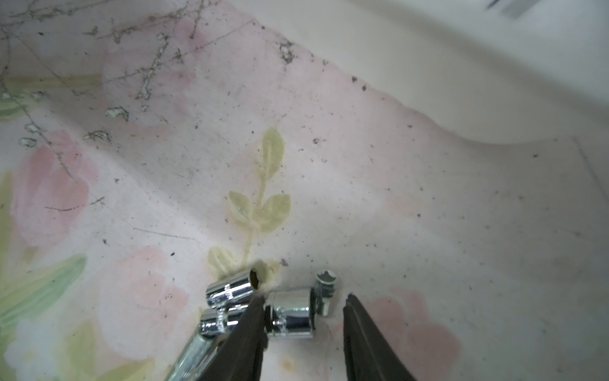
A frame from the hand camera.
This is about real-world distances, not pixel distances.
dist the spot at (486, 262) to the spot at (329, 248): 7 cm
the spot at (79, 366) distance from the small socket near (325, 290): 16 cm
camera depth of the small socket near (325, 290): 11 cm
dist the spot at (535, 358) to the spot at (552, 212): 6 cm
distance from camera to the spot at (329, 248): 11 cm
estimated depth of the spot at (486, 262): 10 cm
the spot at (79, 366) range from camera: 13 cm
